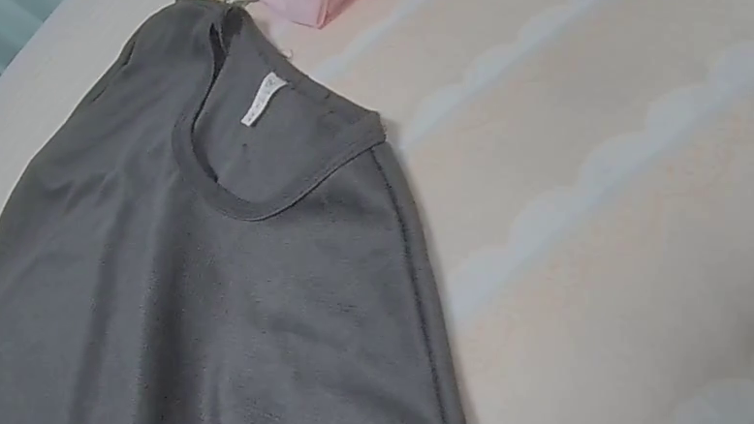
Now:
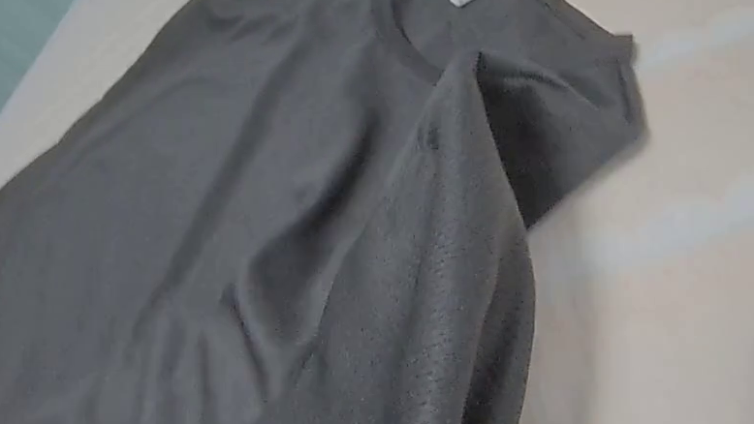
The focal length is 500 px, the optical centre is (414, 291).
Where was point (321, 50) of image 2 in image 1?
[143, 204]
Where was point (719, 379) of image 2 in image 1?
[552, 410]
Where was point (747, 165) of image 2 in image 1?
[526, 200]
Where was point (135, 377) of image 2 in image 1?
out of view
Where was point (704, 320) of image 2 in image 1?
[523, 361]
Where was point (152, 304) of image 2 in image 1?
out of view
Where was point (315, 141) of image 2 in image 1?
[157, 297]
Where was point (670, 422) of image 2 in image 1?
out of view
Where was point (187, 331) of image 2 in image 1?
out of view
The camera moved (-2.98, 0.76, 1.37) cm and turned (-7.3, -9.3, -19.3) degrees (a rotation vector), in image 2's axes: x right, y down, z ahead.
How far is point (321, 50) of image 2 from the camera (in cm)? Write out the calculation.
Match in image 1: (143, 204)
Lens distortion: too large to triangulate
Depth by eye ≈ 25.6 cm
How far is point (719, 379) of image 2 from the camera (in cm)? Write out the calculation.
Match in image 1: (552, 410)
Lens distortion: too large to triangulate
Depth by eye ≈ 11.5 cm
